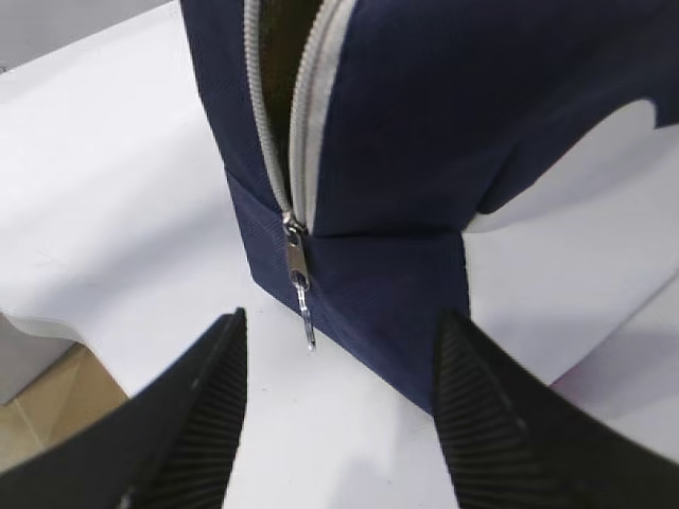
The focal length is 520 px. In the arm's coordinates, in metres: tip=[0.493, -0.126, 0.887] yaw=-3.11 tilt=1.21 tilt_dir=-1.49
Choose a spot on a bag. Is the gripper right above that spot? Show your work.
Bag: at (425, 159)
Going straight down, the gripper lands at: (374, 502)
Gap right in the image ~ 0.026 m
Gap up in the image ~ 0.031 m
Image right, in the arm's axes = (cos(yaw), sin(yaw)) = (cos(-3.11), sin(-3.11)) = (-1.000, -0.032)
Image up, in the arm's axes = (-sin(yaw), cos(yaw)) = (0.032, -1.000)
Move = gap right * image right + gap up * image up = 0.026 * (-1.000, -0.032) + 0.031 * (0.032, -1.000) = (-0.025, -0.032) m
Goal = tip + move = (0.493, -0.126) + (-0.025, -0.032) = (0.468, -0.158) m
Length of the move = sqrt((-0.025)**2 + (-0.032)**2) = 0.041 m
Lined up (within 0.02 m)? 0.041 >= 0.02, so no
